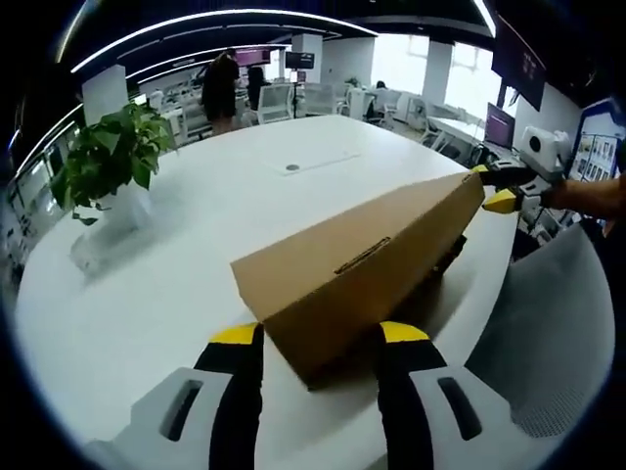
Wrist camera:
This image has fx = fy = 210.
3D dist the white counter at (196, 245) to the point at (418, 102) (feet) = 17.6
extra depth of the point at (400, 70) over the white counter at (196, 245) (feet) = 11.4
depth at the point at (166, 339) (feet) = 0.7
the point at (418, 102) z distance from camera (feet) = 12.6
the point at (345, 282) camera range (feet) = 0.3
